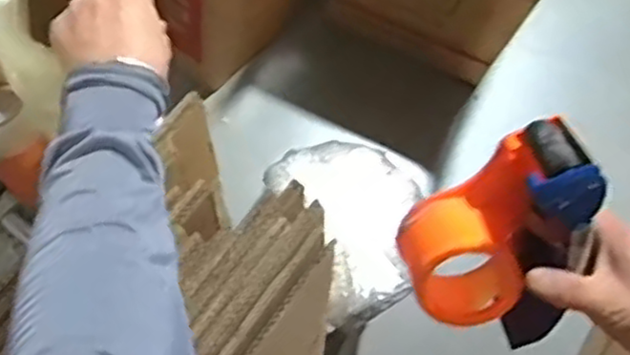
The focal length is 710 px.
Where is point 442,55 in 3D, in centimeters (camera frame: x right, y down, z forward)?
(30.1, -29.3, 172.6)

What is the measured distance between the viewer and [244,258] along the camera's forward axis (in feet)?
2.086

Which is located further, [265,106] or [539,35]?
[539,35]

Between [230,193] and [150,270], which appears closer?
[150,270]

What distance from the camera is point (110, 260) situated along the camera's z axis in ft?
1.302

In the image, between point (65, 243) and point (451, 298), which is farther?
point (451, 298)

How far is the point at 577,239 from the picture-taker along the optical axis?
17.89 inches

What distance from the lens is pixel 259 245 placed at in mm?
643

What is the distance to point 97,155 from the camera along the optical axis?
16.64 inches

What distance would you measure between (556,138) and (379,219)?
0.769 m

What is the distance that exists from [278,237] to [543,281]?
10.08 inches

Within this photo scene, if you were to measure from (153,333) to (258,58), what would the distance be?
1.295 m

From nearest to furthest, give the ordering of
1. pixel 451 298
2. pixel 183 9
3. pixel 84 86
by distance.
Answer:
pixel 84 86
pixel 451 298
pixel 183 9

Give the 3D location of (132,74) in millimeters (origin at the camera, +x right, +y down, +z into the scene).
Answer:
(-123, -69, 464)

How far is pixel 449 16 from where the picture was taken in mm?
1570

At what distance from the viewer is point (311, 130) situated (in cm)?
161.4

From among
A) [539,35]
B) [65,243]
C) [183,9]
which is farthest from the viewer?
[539,35]

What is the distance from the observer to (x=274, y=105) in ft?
5.410

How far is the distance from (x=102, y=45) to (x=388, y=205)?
32.43 inches

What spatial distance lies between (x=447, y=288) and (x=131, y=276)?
22.2 centimetres

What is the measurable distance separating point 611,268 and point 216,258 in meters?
0.312

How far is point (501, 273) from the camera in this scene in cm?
49.8

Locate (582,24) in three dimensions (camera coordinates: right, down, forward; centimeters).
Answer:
(72.1, -42.0, 199.7)
